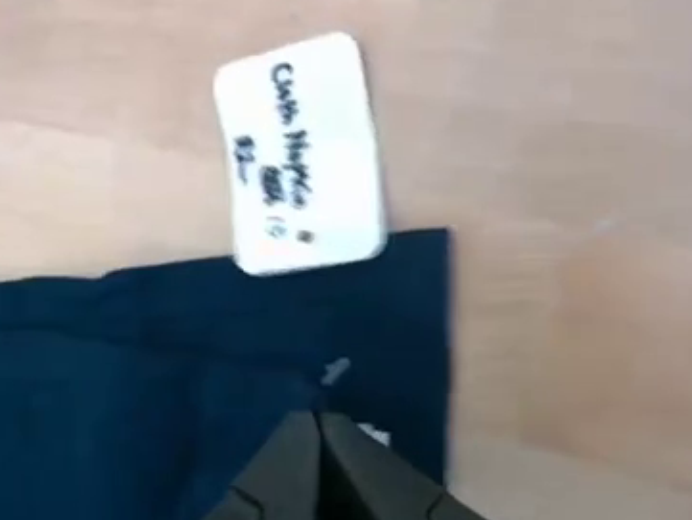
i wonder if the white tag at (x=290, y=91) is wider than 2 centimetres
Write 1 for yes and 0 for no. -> 1
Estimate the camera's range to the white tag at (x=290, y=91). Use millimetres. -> 140 millimetres
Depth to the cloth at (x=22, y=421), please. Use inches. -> 7.4 inches
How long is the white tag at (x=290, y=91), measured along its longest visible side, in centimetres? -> 5.0 centimetres
